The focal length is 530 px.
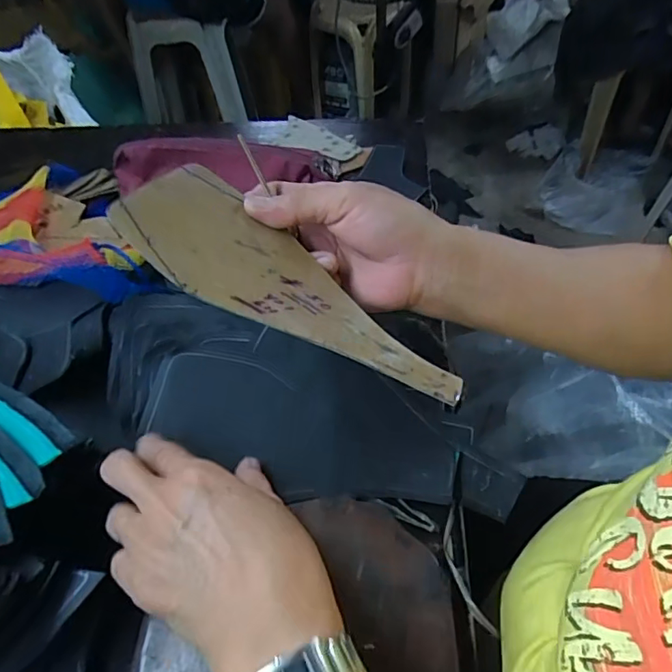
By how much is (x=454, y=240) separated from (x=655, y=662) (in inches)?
8.58

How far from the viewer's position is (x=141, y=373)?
0.369m

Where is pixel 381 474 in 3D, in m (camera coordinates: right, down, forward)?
(0.030, 0.092, 0.355)

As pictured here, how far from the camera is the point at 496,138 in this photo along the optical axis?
1923mm

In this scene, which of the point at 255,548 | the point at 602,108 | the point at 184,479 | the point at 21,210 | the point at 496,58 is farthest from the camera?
the point at 496,58

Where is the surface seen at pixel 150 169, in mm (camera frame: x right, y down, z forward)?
(-195, -175, 558)

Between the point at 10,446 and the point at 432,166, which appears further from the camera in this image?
the point at 432,166

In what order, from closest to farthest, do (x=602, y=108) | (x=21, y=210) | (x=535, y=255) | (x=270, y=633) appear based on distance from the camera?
(x=270, y=633) → (x=535, y=255) → (x=21, y=210) → (x=602, y=108)

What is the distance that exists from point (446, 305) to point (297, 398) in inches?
4.86

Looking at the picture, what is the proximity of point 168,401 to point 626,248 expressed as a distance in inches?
12.55

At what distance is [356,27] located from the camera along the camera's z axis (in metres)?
1.708

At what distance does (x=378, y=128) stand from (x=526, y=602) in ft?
1.724

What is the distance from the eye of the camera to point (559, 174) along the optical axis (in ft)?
5.153

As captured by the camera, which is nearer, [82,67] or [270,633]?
[270,633]

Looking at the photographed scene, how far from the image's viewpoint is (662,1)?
50.17 inches

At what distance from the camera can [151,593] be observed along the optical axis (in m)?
0.243

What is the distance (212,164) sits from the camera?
1.784 feet

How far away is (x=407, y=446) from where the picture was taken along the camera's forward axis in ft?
1.188

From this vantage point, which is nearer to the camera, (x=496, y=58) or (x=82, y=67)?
(x=496, y=58)

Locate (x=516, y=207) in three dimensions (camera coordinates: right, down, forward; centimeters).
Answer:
(56.6, -40.3, 166.7)

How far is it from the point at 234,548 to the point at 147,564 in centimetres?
4.6

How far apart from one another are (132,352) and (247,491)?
0.543 ft

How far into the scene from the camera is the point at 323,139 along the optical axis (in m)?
0.651
